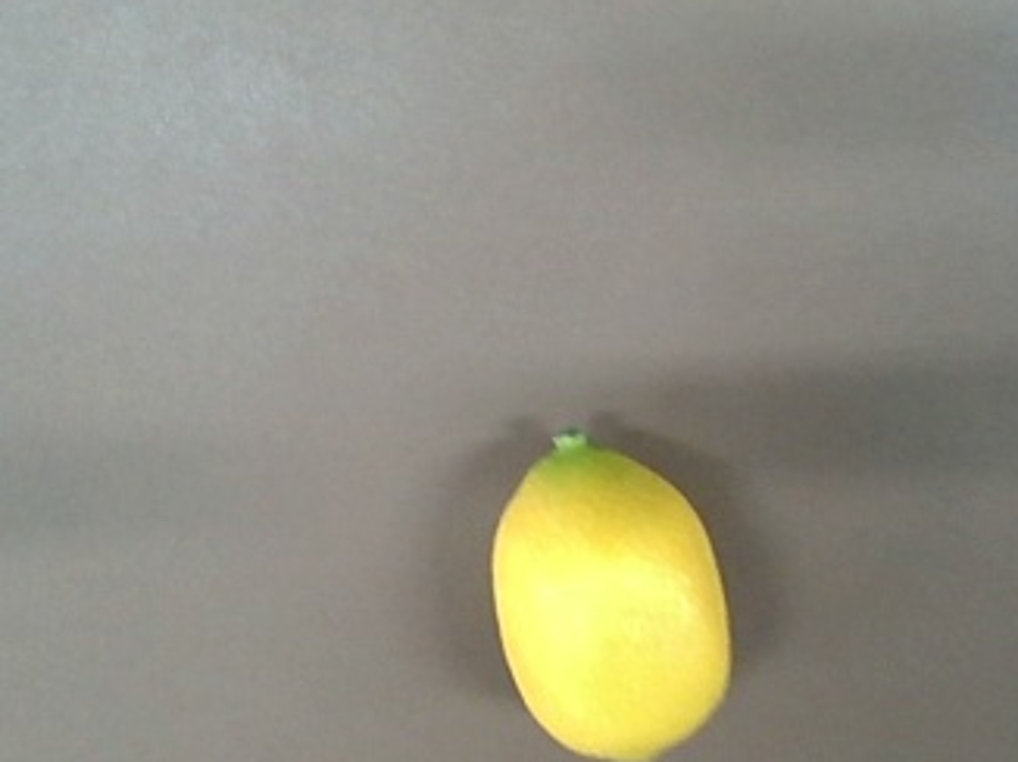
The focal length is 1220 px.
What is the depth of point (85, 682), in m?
0.38
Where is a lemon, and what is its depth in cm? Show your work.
Pixel: (604, 573)
Endpoints: (572, 433), (644, 760)
Size in the image = sqrt((644 - 572)^2 + (760 - 433)^2) = 335 px
True size ≈ 9.0 cm
Distance = focal length * true size / size in the image = 1220 * 9.0 / 335 = 32.8 cm
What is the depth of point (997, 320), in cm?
34.6
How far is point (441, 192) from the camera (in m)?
0.34
